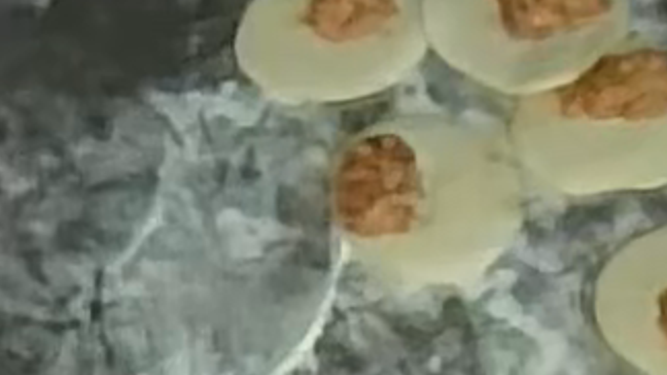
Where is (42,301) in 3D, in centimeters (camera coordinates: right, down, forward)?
(-13.0, 5.1, 72.1)

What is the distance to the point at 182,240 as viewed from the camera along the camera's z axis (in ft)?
2.395

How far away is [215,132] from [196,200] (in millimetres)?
37

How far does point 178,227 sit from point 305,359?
3.50 inches

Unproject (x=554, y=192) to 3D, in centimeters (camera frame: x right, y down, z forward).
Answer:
(10.3, 0.3, 72.7)

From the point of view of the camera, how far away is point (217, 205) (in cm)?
73.8

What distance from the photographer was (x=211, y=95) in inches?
30.10

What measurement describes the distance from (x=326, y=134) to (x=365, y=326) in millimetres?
101

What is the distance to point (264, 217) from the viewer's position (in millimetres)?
732

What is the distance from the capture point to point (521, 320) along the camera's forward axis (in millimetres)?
695

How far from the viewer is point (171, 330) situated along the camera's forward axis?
0.709 metres

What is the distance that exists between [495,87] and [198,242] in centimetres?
15.9

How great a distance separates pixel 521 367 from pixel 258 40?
210 millimetres

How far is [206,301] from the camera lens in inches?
28.37

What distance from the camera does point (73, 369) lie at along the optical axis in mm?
703

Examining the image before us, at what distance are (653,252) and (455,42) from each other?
0.150m

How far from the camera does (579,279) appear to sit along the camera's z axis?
0.706 m

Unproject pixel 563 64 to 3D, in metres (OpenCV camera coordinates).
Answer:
(0.110, -0.059, 0.745)
